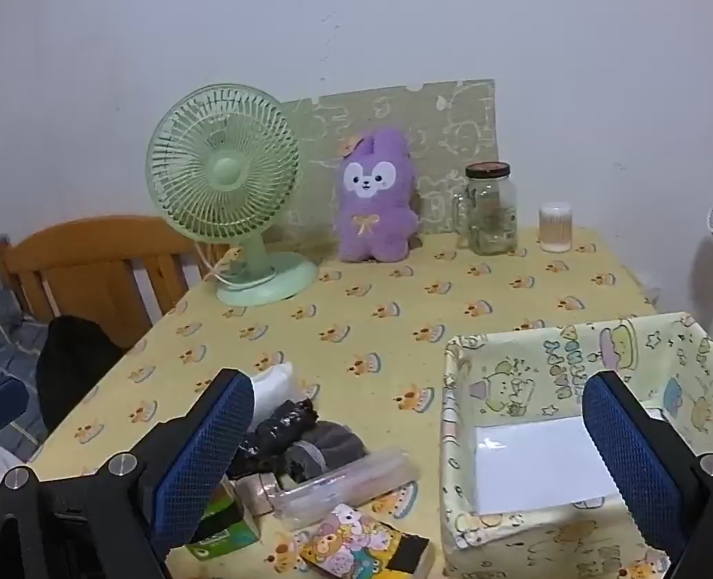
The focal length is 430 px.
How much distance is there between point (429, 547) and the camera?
0.231 meters

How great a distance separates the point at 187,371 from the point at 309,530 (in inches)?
11.26

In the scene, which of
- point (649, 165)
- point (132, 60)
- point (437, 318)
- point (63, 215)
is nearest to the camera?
point (437, 318)

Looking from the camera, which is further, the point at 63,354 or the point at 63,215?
the point at 63,215

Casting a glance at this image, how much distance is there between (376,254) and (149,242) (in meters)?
0.539

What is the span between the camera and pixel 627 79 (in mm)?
575

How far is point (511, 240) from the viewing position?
647mm

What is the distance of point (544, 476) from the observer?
0.264 meters

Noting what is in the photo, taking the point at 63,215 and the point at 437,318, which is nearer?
the point at 437,318

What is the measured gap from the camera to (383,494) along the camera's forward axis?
298 mm

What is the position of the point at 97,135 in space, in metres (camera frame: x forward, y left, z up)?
(0.818, 0.621, 0.337)

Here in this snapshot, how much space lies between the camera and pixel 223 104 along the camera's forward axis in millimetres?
488

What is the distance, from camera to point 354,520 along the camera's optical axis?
25.7 centimetres

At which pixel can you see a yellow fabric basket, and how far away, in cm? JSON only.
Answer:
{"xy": [547, 463], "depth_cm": 27.4}

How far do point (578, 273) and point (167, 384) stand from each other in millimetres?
564

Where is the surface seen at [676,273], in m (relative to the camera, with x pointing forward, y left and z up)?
(0.709, -0.663, 0.021)

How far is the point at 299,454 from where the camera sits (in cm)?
30.5

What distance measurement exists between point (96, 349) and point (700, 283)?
1360mm
